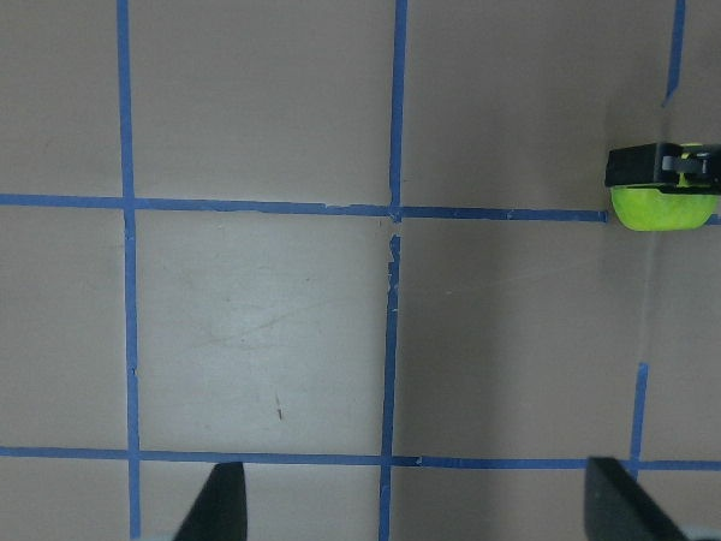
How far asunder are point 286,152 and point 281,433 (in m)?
0.262

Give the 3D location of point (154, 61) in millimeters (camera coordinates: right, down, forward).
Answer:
(-179, -181, 486)

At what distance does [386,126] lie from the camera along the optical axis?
1.615 feet

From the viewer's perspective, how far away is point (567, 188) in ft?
1.633

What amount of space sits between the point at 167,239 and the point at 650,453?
0.498 metres

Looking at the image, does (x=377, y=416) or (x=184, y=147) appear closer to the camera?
(x=184, y=147)

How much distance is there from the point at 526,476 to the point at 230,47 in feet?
1.574

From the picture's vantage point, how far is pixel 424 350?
20.42 inches

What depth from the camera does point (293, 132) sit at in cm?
49.3

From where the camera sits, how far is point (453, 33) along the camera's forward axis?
482 mm

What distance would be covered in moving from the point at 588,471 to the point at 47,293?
507 mm

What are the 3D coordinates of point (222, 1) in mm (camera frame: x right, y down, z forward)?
(-118, -230, 479)

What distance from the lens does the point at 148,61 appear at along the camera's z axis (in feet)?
1.594

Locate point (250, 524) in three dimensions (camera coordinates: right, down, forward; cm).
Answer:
(-10.7, 24.7, 54.2)

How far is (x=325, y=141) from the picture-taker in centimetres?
49.4

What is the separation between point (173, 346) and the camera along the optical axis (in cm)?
51.9

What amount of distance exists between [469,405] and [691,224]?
0.806 feet

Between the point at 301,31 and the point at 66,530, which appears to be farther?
the point at 66,530

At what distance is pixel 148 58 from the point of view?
1.593 ft

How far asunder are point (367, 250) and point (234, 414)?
7.83 inches
